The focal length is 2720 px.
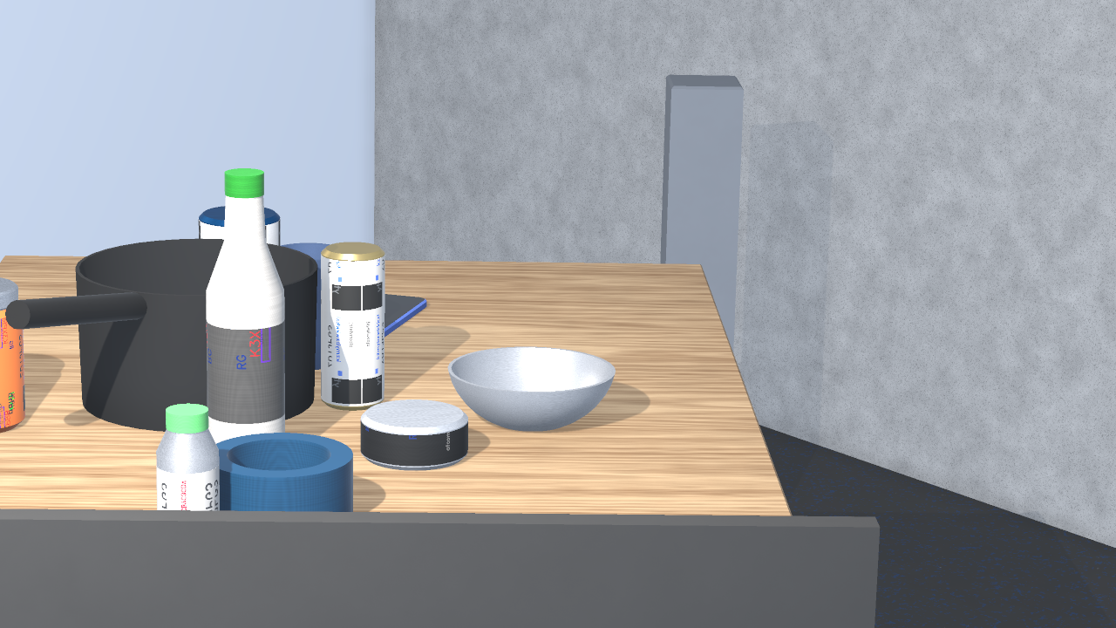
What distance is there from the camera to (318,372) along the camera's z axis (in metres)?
2.381

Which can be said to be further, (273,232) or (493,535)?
(273,232)

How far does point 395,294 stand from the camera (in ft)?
8.710

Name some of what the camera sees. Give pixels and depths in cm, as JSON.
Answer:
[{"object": "can", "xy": [414, 434], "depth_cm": 210.8}, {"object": "bottle", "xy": [245, 320], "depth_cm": 207.3}]

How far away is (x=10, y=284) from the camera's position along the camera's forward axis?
2.188 meters

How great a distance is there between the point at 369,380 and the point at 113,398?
0.692 ft

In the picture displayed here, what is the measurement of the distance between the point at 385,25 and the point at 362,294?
402.0cm

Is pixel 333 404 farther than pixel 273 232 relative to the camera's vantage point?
No

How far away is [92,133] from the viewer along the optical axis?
582.4 cm

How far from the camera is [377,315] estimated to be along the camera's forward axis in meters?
2.258

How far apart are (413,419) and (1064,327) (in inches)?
111.24

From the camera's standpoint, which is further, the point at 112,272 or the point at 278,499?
the point at 112,272

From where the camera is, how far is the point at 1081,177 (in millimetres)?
4694

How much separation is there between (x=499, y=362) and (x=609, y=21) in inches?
132.39

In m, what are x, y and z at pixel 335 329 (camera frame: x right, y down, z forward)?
(-0.184, 0.013, 2.254)

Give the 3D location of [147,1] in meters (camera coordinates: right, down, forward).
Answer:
(-0.880, -0.670, 5.842)

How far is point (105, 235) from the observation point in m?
5.898

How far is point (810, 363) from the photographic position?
17.339 feet
